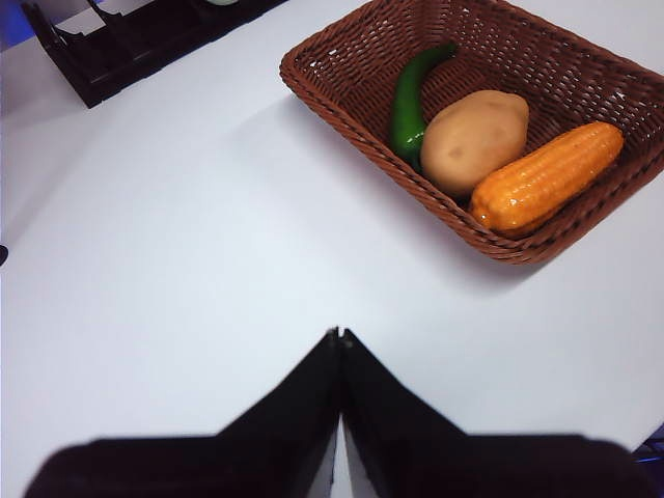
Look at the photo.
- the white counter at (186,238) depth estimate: 41.1 centimetres.
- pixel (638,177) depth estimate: 29.7 centimetres.
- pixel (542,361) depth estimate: 30.6 centimetres.
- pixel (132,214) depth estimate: 43.7 centimetres.
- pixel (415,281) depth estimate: 35.1 centimetres.
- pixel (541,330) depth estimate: 31.6 centimetres.
